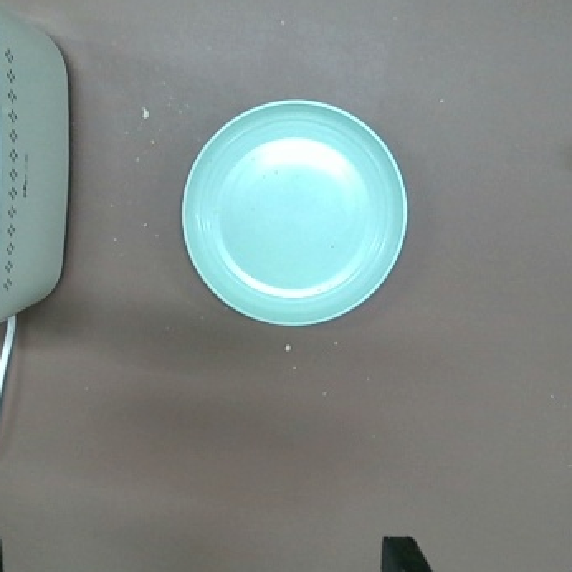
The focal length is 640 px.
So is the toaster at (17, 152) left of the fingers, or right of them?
left

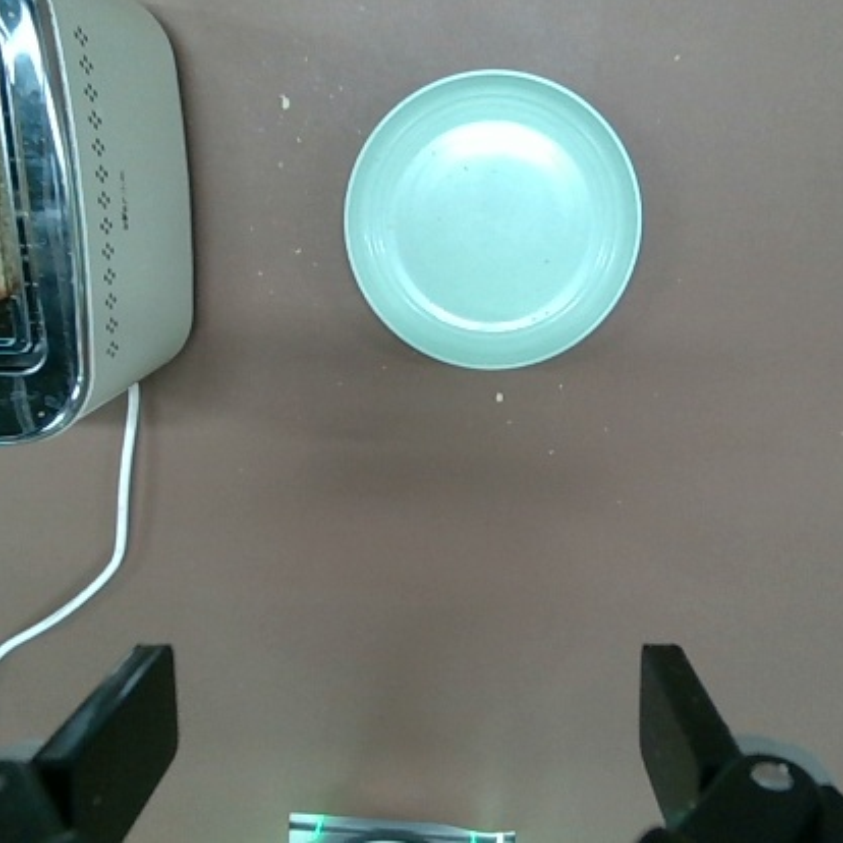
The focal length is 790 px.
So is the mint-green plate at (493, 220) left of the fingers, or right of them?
right

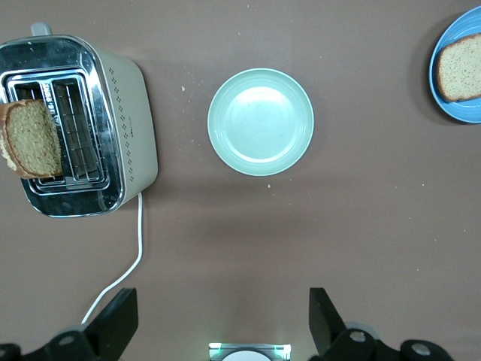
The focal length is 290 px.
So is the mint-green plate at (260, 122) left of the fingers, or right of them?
right

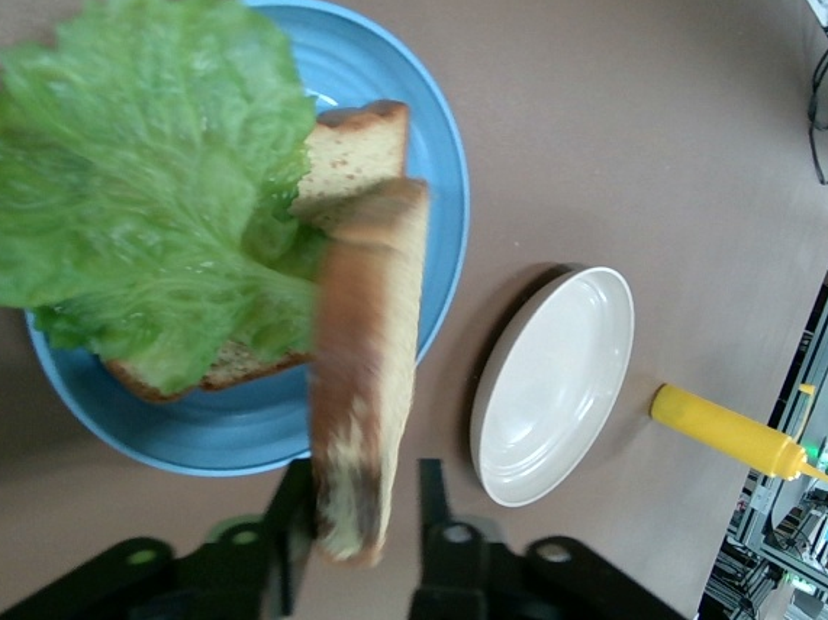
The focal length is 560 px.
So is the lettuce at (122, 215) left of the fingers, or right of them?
left

